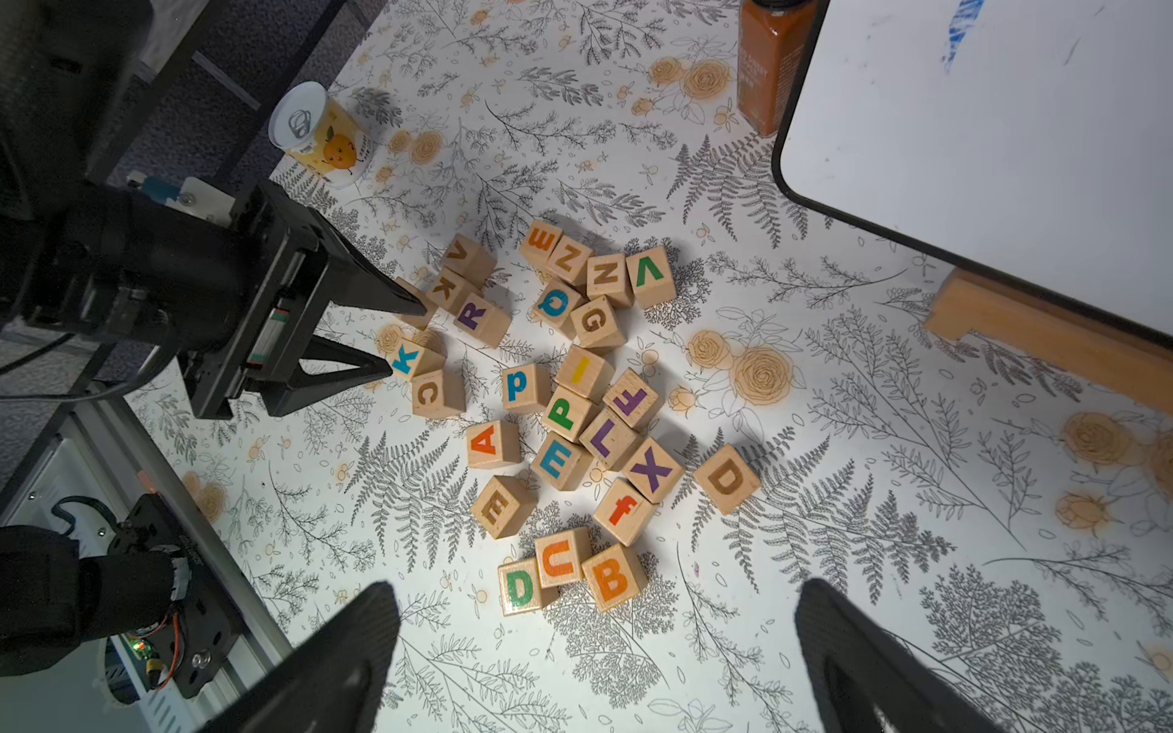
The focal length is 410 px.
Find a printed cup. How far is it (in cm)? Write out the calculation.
Pixel: (315, 131)
Edge pixels: (298, 160), (346, 111)
Size in the image = √((346 - 298)² + (160 - 111)²) = 69 px
Real size ≈ 6.8 cm
Depth = focal length · real size / size in the image = 410 · 6.8 / 69 = 40.4 cm
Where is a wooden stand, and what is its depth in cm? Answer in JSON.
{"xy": [1065, 342], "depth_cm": 19.7}
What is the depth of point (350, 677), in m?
0.081
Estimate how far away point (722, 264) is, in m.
0.314
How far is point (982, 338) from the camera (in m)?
0.254
